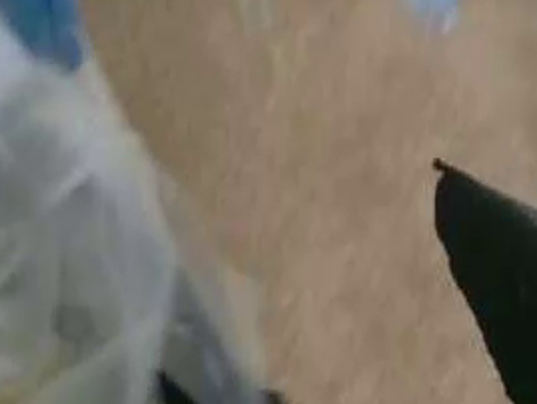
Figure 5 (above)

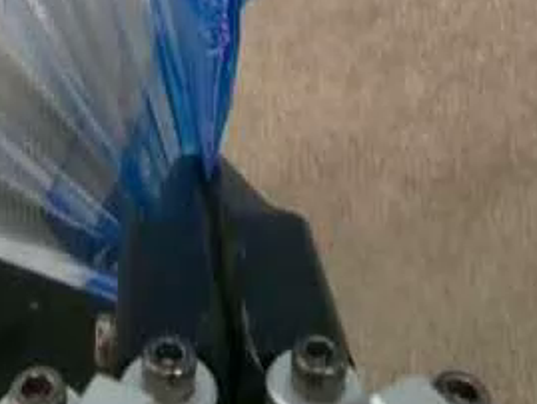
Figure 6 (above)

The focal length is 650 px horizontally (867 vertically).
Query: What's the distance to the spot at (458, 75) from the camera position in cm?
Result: 57.6 cm
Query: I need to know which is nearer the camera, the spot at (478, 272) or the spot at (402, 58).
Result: the spot at (478, 272)
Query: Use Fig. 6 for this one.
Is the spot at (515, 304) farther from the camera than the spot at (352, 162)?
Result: nope
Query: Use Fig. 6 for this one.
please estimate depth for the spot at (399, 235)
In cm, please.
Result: 50.1 cm
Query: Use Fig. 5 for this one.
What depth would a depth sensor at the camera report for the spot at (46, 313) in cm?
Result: 17.2 cm
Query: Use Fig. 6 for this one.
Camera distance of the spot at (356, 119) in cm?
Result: 57.8 cm
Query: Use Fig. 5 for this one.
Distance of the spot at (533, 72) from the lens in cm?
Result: 69.6 cm
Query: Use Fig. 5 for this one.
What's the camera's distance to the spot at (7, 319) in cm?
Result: 16.8 cm
